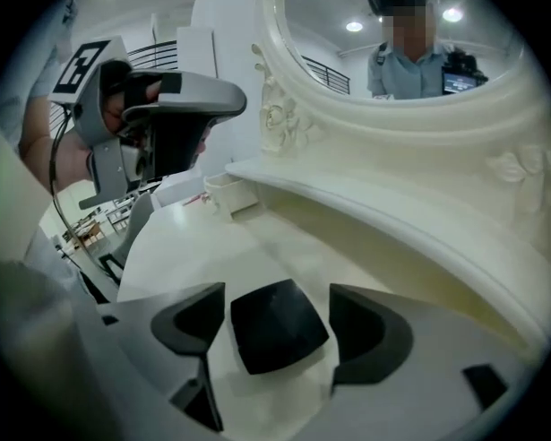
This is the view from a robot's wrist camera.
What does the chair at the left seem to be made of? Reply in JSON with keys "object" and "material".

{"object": "chair", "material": "unclear"}

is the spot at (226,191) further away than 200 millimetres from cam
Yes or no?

yes

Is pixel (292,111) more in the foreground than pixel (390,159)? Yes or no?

no

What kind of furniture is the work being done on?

A white dressing table

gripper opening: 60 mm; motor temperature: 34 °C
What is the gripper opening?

60 mm

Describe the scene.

A gripper's two jaws are on either side of a black, squarish object over a pale dressing table with an ornate mirror. Another hand-held gripper with a black-and-white marker is at the upper left. The mirror reflects a person in a light blue shirt, with the face pixelated.

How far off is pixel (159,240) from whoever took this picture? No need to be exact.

228 millimetres

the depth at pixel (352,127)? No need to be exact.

145 millimetres

